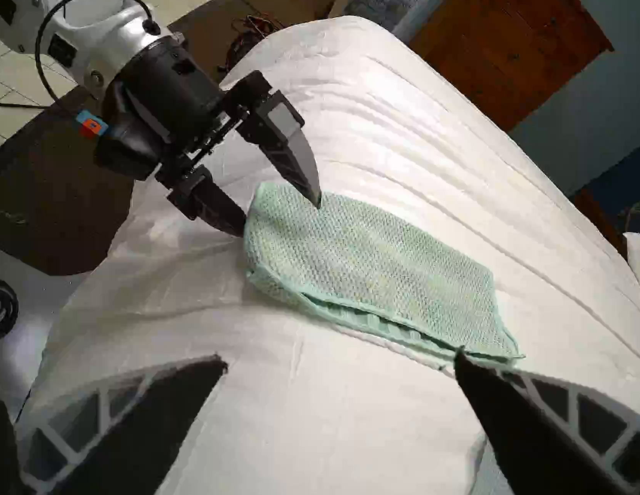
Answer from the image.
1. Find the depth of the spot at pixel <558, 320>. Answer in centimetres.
about 48.8 centimetres
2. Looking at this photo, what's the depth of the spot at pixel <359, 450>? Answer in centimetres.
about 21.4 centimetres
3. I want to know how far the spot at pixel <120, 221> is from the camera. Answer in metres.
about 1.065 metres
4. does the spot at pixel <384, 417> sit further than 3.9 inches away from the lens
yes
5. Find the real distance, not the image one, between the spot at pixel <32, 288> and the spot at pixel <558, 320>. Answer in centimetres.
about 99.1 centimetres
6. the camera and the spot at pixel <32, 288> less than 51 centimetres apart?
no
